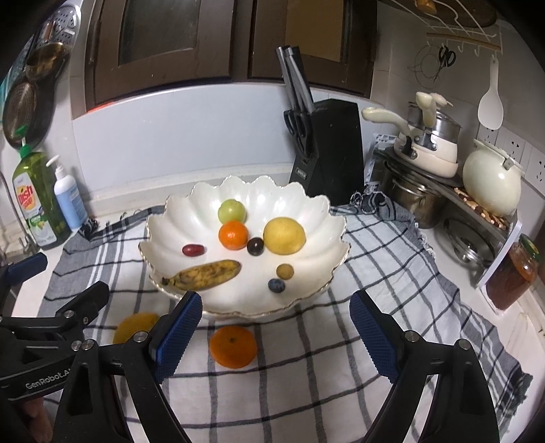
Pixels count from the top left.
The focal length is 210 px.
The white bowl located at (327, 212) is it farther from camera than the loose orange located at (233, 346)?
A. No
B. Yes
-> B
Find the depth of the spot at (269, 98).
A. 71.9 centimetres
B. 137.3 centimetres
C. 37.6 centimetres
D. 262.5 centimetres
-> C
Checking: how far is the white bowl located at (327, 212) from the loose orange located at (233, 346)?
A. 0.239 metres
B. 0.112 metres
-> A
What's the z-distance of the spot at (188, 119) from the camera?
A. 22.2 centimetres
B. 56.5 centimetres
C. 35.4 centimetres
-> C
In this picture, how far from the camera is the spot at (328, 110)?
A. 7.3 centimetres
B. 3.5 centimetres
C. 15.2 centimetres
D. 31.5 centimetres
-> D
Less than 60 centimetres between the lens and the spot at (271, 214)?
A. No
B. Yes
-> B
